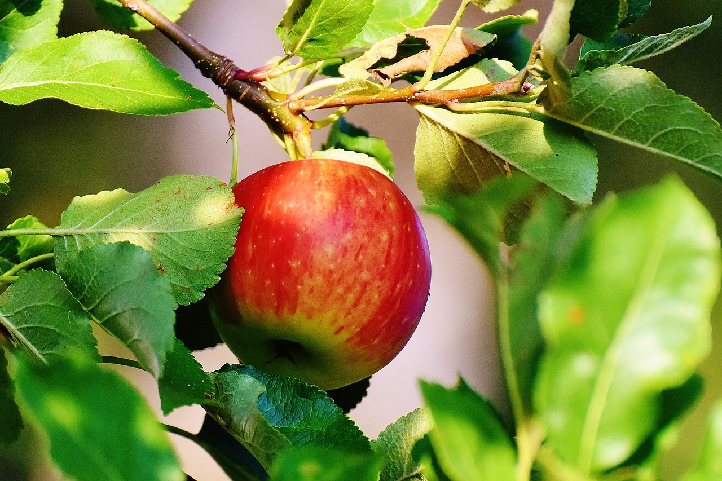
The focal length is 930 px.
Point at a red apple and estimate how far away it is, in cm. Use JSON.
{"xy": [322, 272], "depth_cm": 29.2}
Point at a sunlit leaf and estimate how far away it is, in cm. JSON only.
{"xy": [162, 228], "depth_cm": 27.9}
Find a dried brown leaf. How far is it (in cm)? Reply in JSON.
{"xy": [421, 58], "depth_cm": 31.6}
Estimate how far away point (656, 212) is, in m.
0.162
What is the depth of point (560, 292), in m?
0.165
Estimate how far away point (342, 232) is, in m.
0.295
